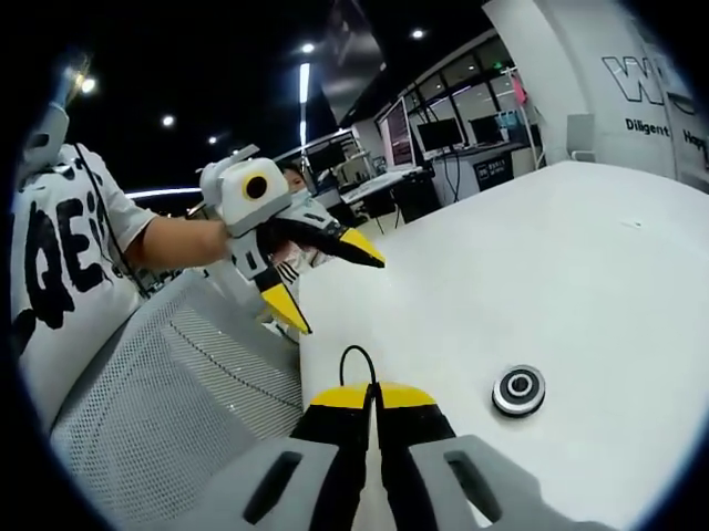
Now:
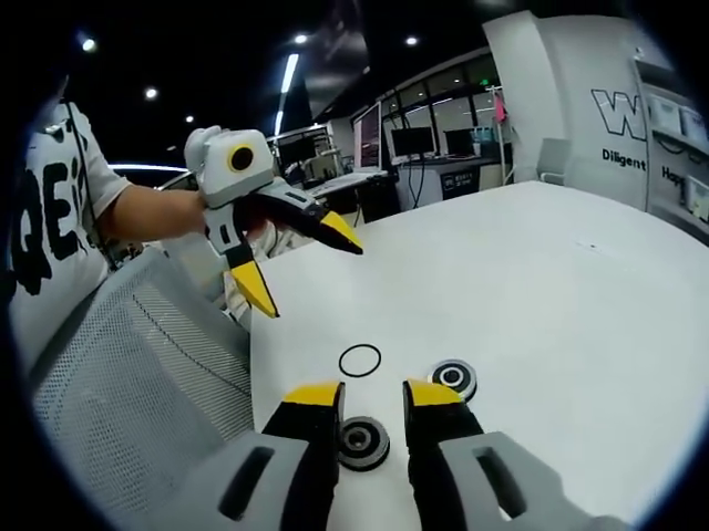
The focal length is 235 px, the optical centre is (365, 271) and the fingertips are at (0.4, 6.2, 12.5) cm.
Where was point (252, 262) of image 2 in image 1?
[280, 285]
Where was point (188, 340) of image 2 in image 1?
[232, 359]
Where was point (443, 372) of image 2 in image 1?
[511, 380]
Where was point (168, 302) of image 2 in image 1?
[208, 324]
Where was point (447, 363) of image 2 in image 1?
[514, 369]
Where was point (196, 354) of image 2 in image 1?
[241, 373]
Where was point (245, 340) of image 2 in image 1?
[294, 353]
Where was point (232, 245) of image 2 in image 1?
[259, 270]
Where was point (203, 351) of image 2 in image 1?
[248, 369]
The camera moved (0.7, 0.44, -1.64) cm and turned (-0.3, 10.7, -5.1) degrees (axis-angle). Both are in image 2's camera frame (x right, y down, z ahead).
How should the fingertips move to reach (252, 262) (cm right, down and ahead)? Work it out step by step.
Same point in image 1: (280, 285)
Lens distortion: too large to triangulate
Estimated depth ~ 16.8 cm
Right of the camera ~ -8.8 cm
Down from the camera ~ -0.7 cm
From the fingertips = (right, down, depth) - fingertips = (-8.8, -0.7, 16.8) - (0.4, 6.2, 12.5) = (-9.2, -6.9, 4.3) cm
Would closing now pinch that exact spot? no
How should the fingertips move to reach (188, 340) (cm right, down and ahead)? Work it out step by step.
Same point in image 1: (232, 359)
Lens distortion: too large to triangulate
Estimated depth ~ 20.9 cm
Right of the camera ~ -20.7 cm
Down from the camera ~ 8.0 cm
From the fingertips = (right, down, depth) - fingertips = (-20.7, 8.0, 20.9) - (0.4, 6.2, 12.5) = (-21.1, 1.8, 8.4) cm
Would closing now pinch that exact spot? no
